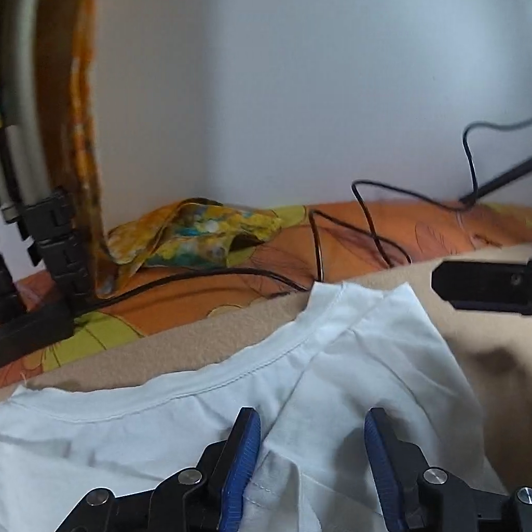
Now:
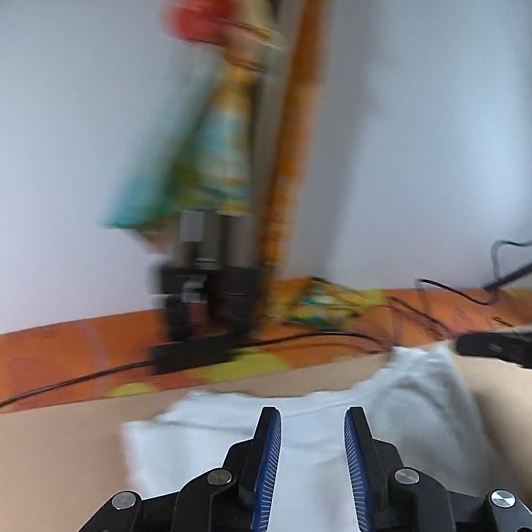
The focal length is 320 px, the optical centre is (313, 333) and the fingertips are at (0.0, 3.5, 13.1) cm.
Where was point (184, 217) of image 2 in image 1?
out of view
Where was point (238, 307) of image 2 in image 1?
[56, 259]
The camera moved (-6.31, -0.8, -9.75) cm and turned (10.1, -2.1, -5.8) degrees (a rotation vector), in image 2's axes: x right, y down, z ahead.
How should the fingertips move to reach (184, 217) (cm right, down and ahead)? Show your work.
In image 1: out of view, so can't triangulate
Depth by eye ~ 16.5 cm
Right of the camera ~ -7.4 cm
Down from the camera ~ -6.7 cm
From the fingertips = (right, down, depth) - fingertips = (-7.4, -6.7, 16.5) - (0.0, 3.5, 13.1) = (-7.4, -10.2, 3.4) cm
Would closing now pinch that exact spot? no
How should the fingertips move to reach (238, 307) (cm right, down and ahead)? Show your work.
In image 1: (56, 259)
Lens distortion: too large to triangulate
Depth by eye ~ 22.7 cm
Right of the camera = (x - centre x) * depth / focal length = (238 - 313) * 22.7 / 320 = -5.3 cm
Down from the camera = (y - centre y) * depth / focal length = (307 - 333) * 22.7 / 320 = -1.8 cm
From the fingertips = (right, down, depth) - fingertips = (-5.3, -1.8, 22.7) - (0.0, 3.5, 13.1) = (-5.3, -5.3, 9.6) cm
Would closing now pinch that exact spot? no
